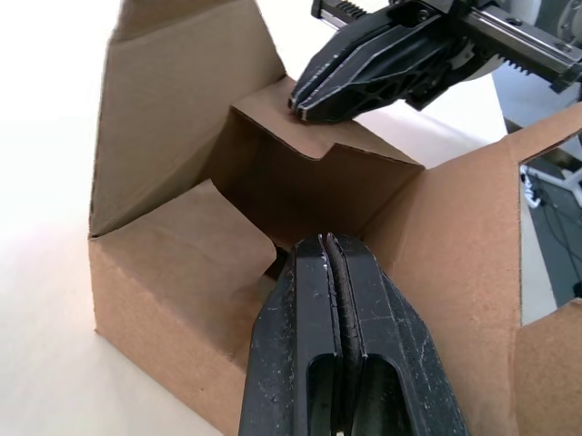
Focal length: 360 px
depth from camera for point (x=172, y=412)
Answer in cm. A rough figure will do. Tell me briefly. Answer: Point (x=172, y=412) has a depth from the camera of 11 centimetres.
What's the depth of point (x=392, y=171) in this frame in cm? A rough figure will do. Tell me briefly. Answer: Point (x=392, y=171) sits 14 centimetres from the camera.
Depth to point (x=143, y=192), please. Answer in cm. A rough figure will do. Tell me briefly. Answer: The estimated depth of point (x=143, y=192) from the camera is 9 centimetres.
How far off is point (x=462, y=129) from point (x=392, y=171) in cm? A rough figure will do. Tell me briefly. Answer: Going straight from point (x=392, y=171) to point (x=462, y=129) covers 21 centimetres.
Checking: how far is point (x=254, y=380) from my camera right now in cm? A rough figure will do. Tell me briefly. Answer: Point (x=254, y=380) has a depth from the camera of 6 centimetres.
